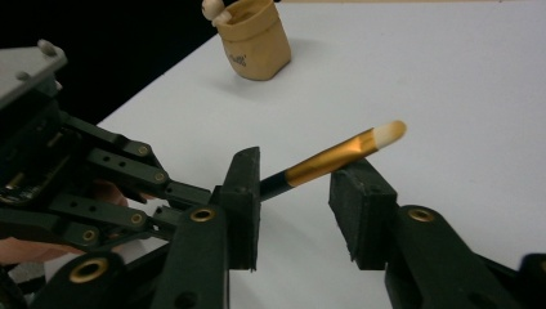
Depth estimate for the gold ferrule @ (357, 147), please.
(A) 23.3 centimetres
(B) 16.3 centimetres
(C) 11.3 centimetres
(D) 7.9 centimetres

(D) 7.9 centimetres

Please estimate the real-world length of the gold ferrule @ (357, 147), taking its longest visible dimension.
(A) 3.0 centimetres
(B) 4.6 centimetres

(A) 3.0 centimetres

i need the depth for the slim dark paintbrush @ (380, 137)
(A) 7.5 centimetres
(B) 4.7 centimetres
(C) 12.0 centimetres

(A) 7.5 centimetres

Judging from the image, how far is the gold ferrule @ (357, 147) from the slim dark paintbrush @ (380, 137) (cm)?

0.7 centimetres.

